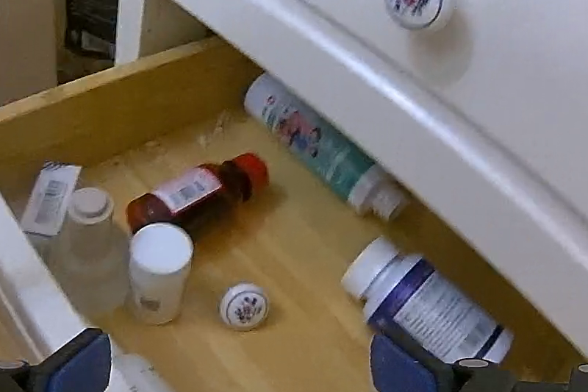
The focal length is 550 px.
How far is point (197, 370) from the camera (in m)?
0.309
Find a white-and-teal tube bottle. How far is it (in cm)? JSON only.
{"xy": [321, 145], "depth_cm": 40.9}
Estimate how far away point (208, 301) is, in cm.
33.9
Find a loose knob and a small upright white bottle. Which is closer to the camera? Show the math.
Loose knob: pixel (244, 307), depth ≈ 32.7 cm
Small upright white bottle: pixel (159, 262), depth ≈ 28.2 cm
Comparison: 28.2 < 32.7
Closer to the camera: small upright white bottle
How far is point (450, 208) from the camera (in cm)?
24.0
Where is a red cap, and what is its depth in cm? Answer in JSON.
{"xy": [251, 173], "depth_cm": 37.7}
